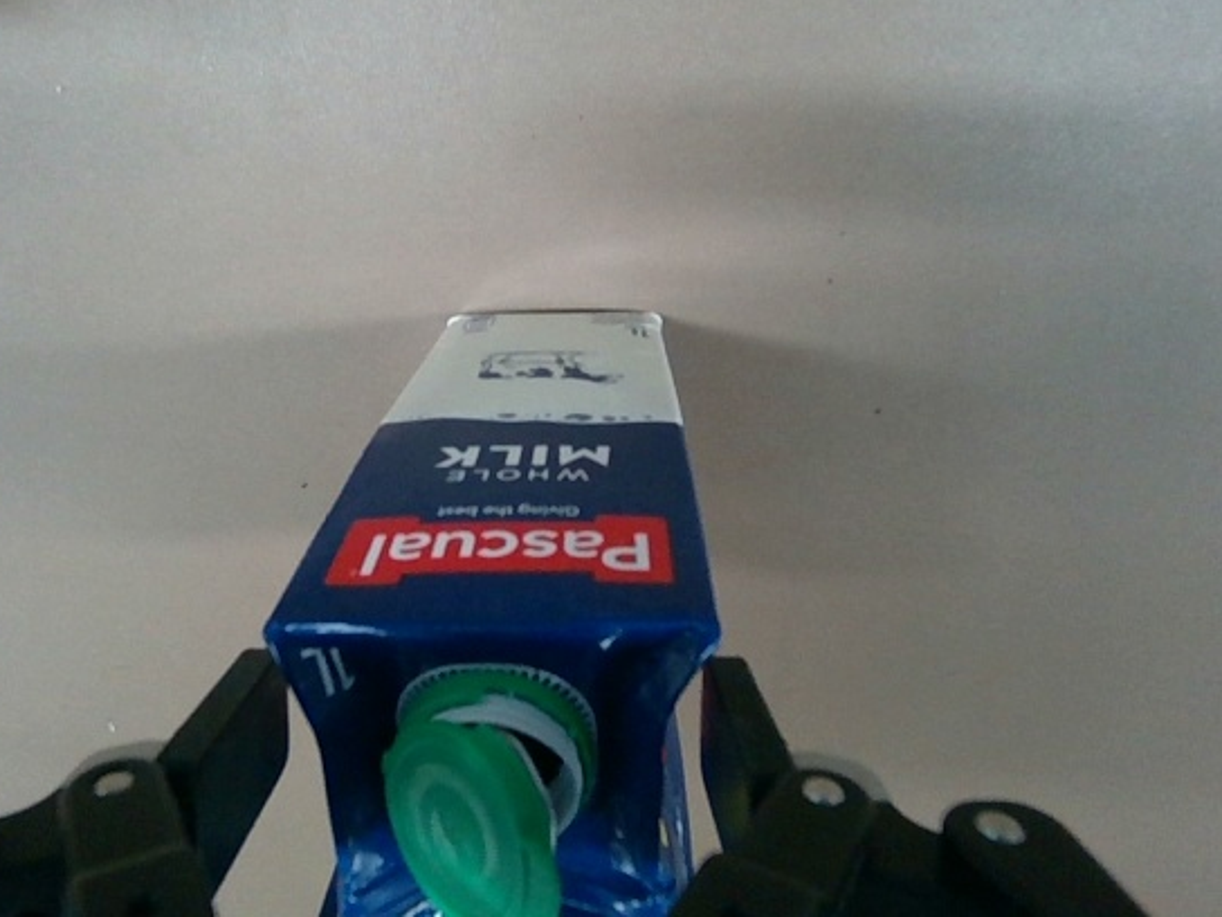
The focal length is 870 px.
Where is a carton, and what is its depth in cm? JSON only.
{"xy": [531, 491], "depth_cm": 16.8}
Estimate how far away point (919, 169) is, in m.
0.285
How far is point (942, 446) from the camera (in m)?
0.316
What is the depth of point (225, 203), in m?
0.301
